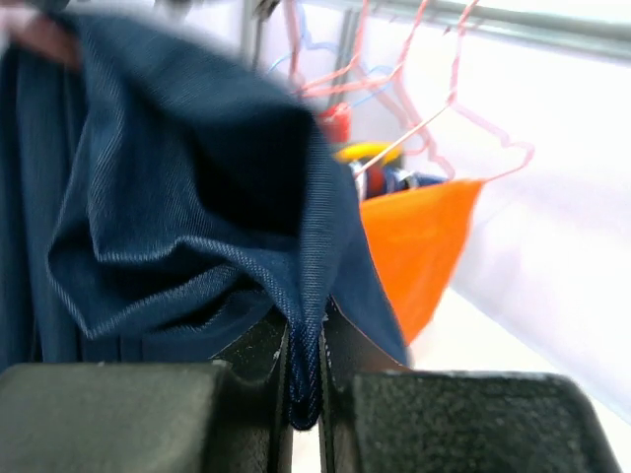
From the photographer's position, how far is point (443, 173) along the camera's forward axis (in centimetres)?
82.4

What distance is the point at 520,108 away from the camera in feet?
2.212

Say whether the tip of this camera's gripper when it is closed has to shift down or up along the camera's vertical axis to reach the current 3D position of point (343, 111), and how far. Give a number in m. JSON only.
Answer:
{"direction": "up", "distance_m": 0.256}

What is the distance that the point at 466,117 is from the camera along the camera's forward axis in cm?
75.8

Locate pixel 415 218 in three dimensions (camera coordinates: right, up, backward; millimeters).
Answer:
(122, 26, -472)

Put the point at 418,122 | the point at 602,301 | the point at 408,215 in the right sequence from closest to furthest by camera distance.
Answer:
1. the point at 408,215
2. the point at 602,301
3. the point at 418,122

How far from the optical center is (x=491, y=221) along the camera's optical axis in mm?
759

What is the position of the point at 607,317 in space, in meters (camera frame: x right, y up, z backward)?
(0.480, -0.128, -0.626)

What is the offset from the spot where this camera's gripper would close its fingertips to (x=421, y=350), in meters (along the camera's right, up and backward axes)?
(0.187, -0.171, -0.518)

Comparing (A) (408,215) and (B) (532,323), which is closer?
(A) (408,215)

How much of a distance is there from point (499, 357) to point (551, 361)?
10.8 cm

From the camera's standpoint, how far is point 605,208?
1.968 ft

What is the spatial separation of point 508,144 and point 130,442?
0.789 meters

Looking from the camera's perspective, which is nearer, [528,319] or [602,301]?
[602,301]

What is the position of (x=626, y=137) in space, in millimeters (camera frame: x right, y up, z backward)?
(458, 151, -562)

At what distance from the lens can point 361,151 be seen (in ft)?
1.878

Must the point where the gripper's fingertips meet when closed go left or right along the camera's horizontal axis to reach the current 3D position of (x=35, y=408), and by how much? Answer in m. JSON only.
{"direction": "left", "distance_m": 0.020}

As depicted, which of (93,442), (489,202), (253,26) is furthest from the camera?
(489,202)

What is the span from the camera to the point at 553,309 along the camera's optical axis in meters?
0.693

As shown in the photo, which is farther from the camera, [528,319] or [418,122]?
[418,122]

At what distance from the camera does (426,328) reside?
2.349ft

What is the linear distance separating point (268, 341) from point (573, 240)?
71.4cm

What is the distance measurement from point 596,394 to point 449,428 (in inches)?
32.25

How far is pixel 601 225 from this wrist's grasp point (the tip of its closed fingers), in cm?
65.2

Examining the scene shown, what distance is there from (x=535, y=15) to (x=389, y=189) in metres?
0.239

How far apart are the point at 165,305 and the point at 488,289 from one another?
30.62 inches

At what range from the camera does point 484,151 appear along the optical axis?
0.742 metres
